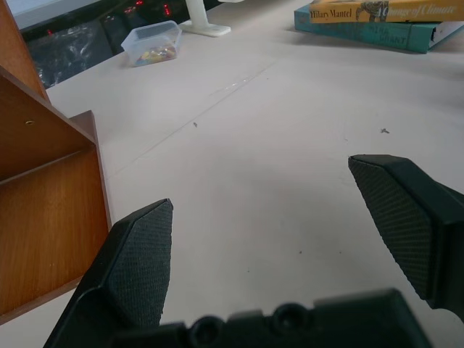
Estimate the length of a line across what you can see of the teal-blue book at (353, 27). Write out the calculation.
Actual size ≈ 24.5 cm
Opposite edges: (294, 21), (445, 37)
Apparent size = √((445 − 294)² + (37 − 21)²) = 152 px
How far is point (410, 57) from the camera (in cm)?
37.8
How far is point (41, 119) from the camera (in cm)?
27.0
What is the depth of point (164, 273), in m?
0.091
